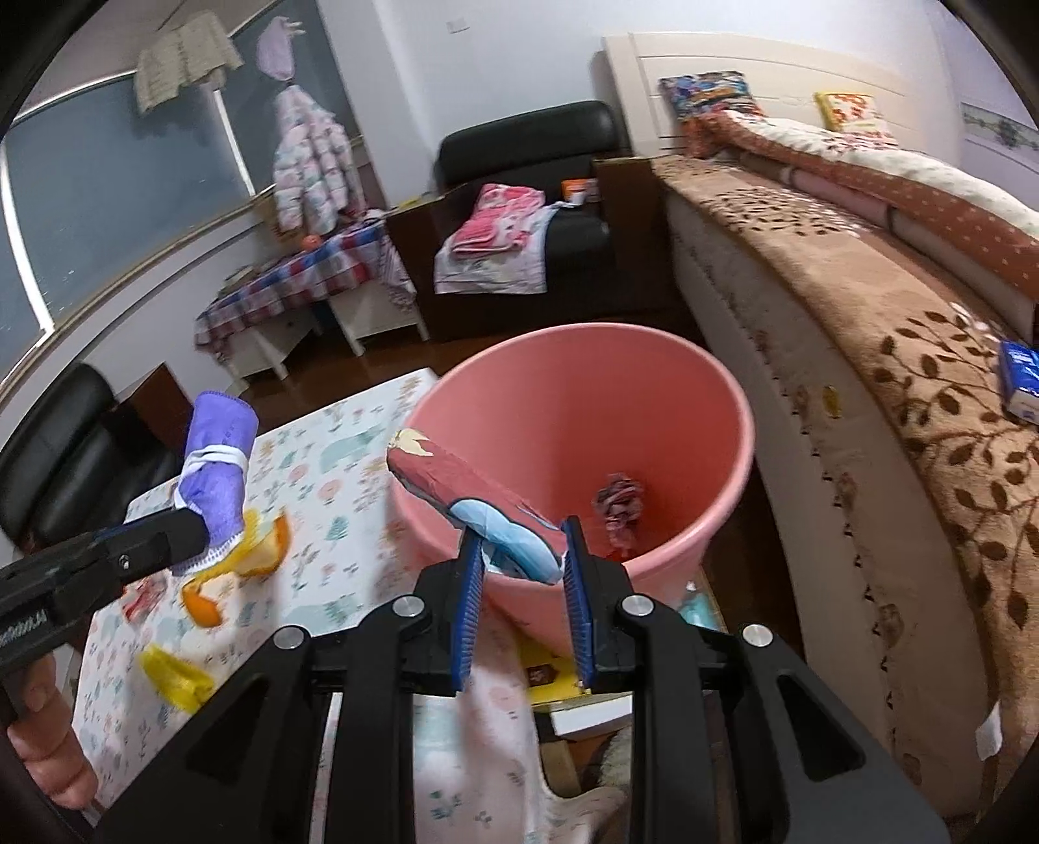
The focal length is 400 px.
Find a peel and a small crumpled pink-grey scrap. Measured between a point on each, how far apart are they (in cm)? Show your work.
Peel: at (259, 552), depth ≈ 25.3 cm
Small crumpled pink-grey scrap: at (617, 503), depth ≈ 37.1 cm
Difference in the image plane ≈ 29.8 cm
Depth difference = 37.1 - 25.3 = 11.8 cm
Total distance = sqrt(difference in the image plane^2 + depth difference^2) = sqrt(29.8^2 + 11.8^2) = 32.1 cm
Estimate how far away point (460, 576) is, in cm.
9.2
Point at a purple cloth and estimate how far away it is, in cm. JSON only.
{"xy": [215, 468], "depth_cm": 12.8}
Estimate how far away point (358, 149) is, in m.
1.550
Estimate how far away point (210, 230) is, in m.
1.540
